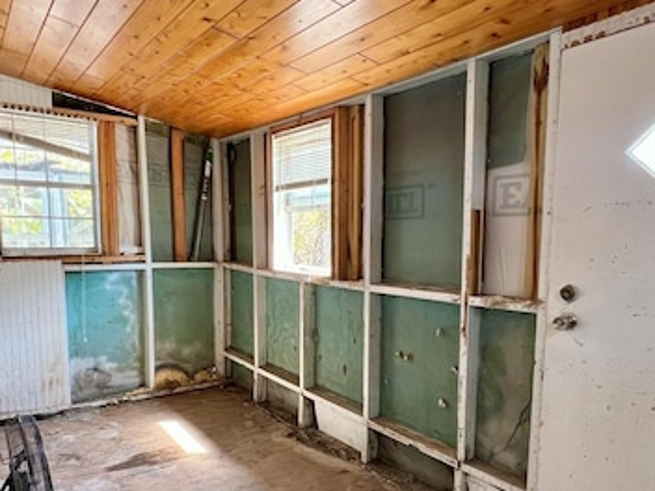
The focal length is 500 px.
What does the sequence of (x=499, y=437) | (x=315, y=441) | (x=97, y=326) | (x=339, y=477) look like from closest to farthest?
(x=499, y=437)
(x=339, y=477)
(x=315, y=441)
(x=97, y=326)

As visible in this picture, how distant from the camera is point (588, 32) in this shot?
209 cm

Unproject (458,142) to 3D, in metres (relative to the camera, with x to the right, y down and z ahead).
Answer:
(0.67, -0.52, 2.73)

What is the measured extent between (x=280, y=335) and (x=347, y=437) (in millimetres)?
1110

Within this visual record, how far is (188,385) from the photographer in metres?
4.58

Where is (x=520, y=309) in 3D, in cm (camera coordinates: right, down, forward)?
(86, 31, 231)

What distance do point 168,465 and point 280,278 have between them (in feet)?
5.40

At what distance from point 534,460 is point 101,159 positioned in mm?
3808

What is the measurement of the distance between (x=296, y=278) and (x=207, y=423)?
4.48ft

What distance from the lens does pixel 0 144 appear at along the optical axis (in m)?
3.72

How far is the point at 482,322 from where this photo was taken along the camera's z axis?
8.52ft

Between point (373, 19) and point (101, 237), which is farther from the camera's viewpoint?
point (101, 237)

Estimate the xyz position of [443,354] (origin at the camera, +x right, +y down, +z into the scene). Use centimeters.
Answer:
(64, 63, 281)

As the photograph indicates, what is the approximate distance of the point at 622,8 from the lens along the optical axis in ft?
6.52

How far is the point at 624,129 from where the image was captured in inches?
77.4

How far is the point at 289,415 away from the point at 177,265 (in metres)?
1.73

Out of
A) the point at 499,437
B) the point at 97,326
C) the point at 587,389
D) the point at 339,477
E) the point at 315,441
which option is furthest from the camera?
the point at 97,326

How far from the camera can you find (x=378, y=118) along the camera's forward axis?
3.14 m

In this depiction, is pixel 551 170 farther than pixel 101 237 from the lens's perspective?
No

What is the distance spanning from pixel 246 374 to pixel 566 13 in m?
3.71

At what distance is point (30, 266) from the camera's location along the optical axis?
148 inches

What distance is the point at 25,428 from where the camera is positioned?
1.94 m

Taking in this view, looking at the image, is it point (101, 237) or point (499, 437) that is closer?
point (499, 437)
